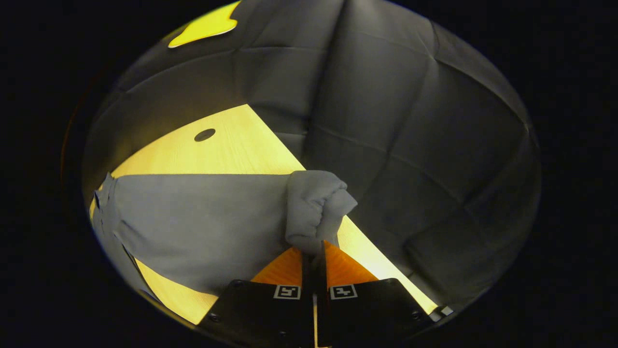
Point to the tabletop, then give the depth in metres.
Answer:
[227,149], 0.271 metres

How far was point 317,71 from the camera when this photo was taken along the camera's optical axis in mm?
382

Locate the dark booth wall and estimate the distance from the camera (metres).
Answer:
(410, 168), 0.417 metres

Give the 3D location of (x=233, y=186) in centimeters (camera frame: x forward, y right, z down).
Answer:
(19.3, -10.4, 1.3)

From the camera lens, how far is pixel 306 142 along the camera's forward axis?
1.875ft

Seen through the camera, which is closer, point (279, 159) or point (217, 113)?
point (279, 159)

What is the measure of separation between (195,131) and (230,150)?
0.587ft

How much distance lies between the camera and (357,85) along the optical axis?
13.87 inches

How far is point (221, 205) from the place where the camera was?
17.2cm

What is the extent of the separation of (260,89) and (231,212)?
42.5 centimetres

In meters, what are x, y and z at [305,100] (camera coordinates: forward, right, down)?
(0.466, -0.014, -0.298)

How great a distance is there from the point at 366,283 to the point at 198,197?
222mm

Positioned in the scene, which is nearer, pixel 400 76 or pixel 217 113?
pixel 400 76

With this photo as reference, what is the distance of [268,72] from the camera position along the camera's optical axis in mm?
346

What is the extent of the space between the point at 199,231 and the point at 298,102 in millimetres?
496

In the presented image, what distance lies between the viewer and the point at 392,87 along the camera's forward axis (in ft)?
1.037

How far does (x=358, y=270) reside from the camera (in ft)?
0.279

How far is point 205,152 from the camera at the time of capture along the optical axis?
263 millimetres

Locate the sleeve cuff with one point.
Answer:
(316,210)
